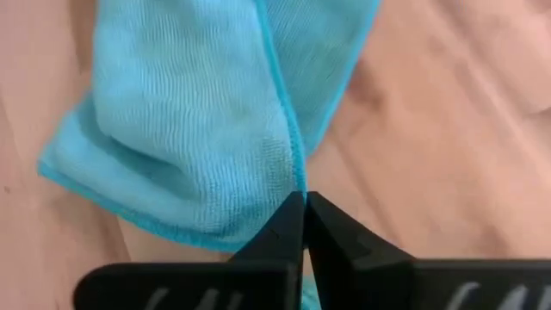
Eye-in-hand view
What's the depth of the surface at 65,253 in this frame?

0.153 meters

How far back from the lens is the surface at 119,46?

0.154 meters

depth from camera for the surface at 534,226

0.140 meters

